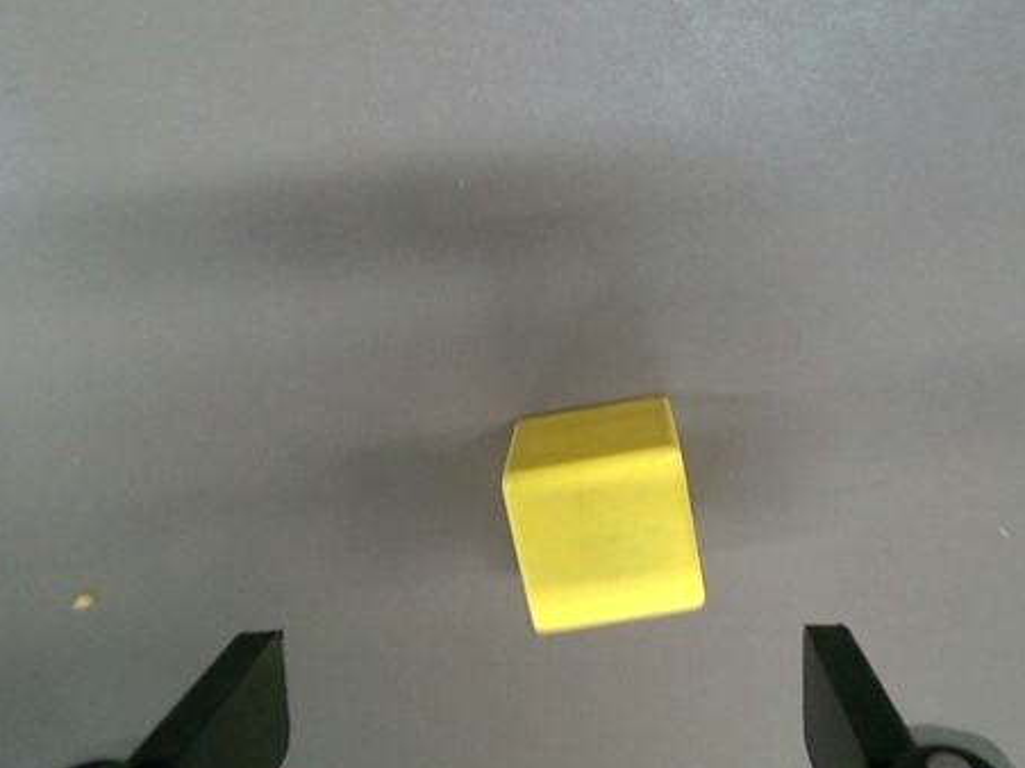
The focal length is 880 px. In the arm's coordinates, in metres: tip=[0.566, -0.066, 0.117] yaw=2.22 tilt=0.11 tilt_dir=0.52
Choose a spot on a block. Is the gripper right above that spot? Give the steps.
Block: pixel (603, 514)
Spot straight below the gripper: (564, 472)
Offset right in the image: about 0.010 m
Offset up in the image: about -0.012 m
Image right, in the arm's axes = (cos(yaw), sin(yaw)) = (cos(2.22), sin(2.22)) = (-0.605, 0.797)
Image up, in the arm's axes = (-sin(yaw), cos(yaw)) = (-0.797, -0.605)
Move = offset right * image right + offset up * image up = 0.010 * (-0.605, 0.797) + (-0.012) * (-0.797, -0.605) = (0.004, 0.015) m
Goal = tip + move = (0.566, -0.066) + (0.004, 0.015) = (0.570, -0.051) m
Distance to move = sqrt(0.004^2 + 0.015^2) = 0.016 m
Lined up (within 0.02 m)? 0.016 < 0.02, so yes
